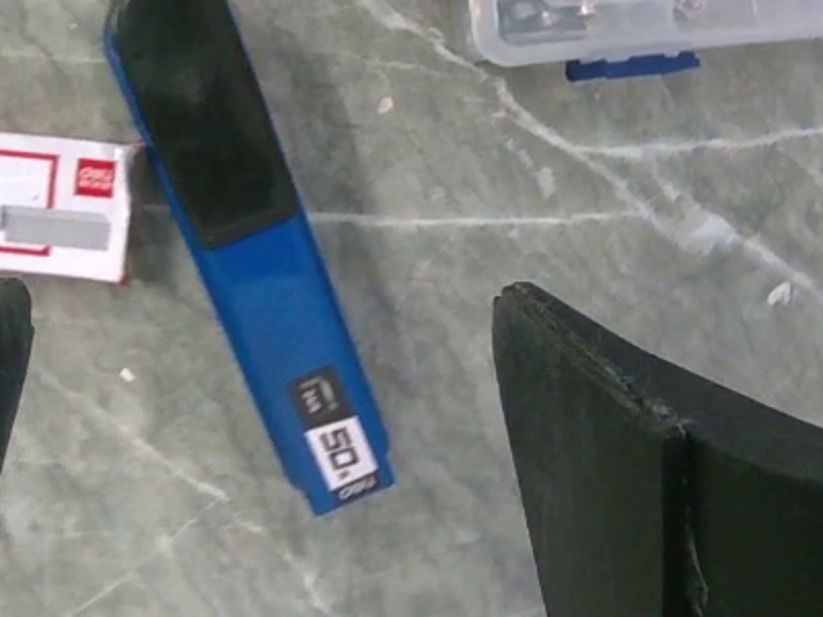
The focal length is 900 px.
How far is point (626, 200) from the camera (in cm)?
27.3
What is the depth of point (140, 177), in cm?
24.6
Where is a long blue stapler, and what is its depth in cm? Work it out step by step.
Location: (180, 60)
Edge pixels: (191, 256), (303, 215)
Size in the image = sqrt((303 - 191)^2 + (256 - 215)^2) = 119 px
True size ≈ 2.8 cm
Depth = focal length * true size / size in the image = 900 * 2.8 / 119 = 21.2 cm
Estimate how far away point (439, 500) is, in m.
0.270
